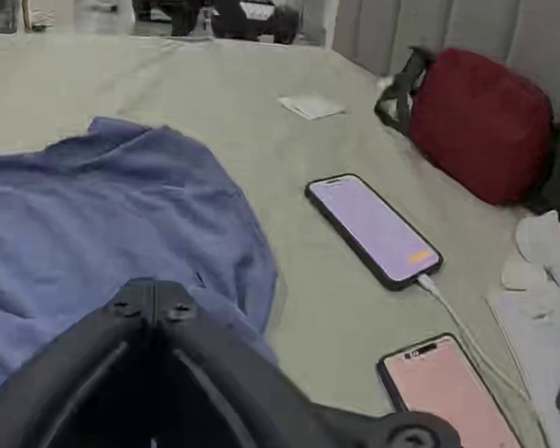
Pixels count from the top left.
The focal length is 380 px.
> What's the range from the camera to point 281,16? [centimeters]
Somewhere near 259 cm.
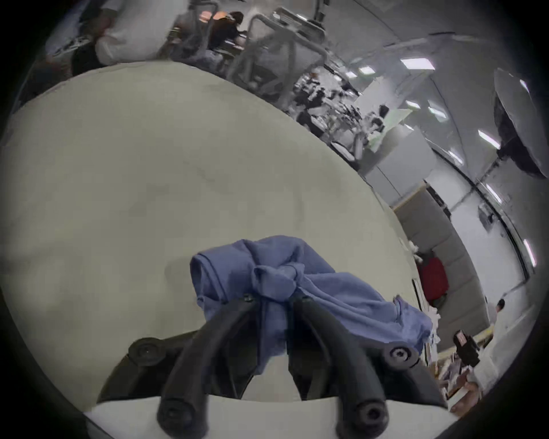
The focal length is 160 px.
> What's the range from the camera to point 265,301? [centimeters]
Somewhere near 9 cm.
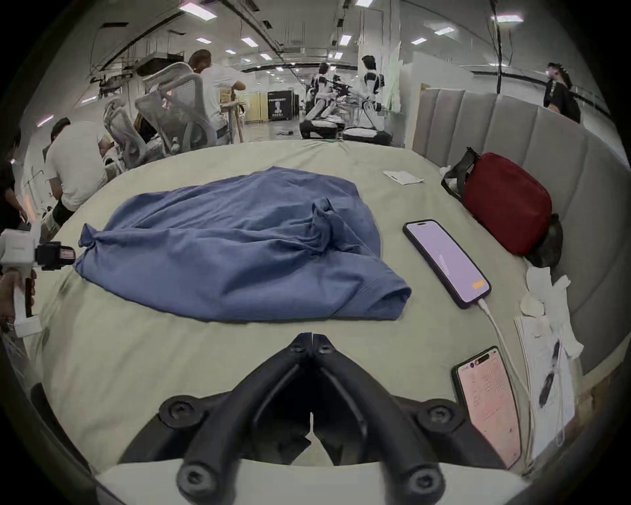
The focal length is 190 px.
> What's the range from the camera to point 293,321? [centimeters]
Somewhere near 17 cm.
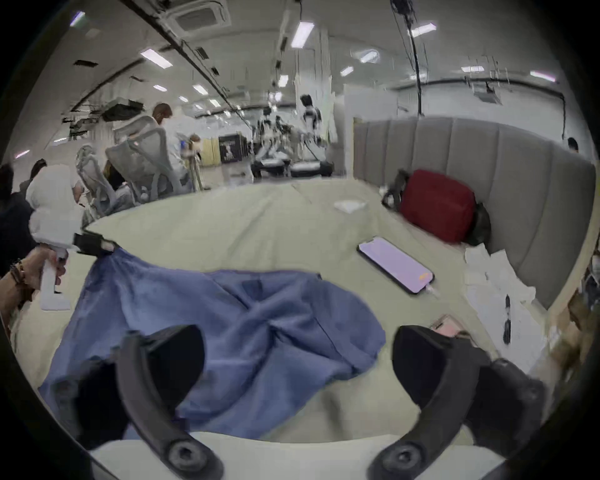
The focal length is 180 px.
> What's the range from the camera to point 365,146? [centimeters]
Somewhere near 80 cm.
